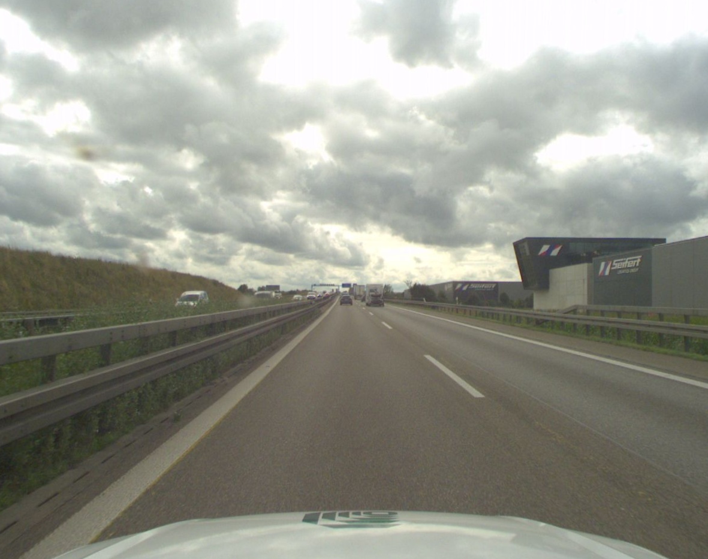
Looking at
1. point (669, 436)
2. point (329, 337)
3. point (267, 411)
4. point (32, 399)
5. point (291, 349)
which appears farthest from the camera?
point (329, 337)

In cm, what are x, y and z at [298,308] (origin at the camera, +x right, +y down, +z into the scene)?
(-316, 166, 3300)

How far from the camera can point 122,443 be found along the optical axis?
6.02 metres

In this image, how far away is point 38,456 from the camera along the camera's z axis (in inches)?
197

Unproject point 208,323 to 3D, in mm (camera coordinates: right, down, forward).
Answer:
(-2831, 835, 11203)

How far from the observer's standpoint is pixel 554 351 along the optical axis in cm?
1518

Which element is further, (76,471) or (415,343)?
(415,343)

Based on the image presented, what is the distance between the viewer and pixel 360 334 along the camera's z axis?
22507 millimetres

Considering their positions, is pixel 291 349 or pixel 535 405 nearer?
pixel 535 405

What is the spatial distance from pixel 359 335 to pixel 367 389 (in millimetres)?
12694

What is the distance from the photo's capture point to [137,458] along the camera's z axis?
552cm

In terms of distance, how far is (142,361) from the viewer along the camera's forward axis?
7.05 meters

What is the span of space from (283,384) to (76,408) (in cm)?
487

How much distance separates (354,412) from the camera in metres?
7.41

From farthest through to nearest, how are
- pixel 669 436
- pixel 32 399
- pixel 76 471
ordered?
pixel 669 436 → pixel 76 471 → pixel 32 399

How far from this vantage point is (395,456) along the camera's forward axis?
5437 millimetres

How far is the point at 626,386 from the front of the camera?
945cm

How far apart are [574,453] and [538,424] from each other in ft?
4.02

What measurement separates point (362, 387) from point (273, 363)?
4.15 metres

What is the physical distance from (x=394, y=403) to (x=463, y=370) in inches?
151

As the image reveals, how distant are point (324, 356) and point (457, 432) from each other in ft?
27.3

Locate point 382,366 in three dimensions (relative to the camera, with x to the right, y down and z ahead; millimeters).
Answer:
(612, 1824, 12291)
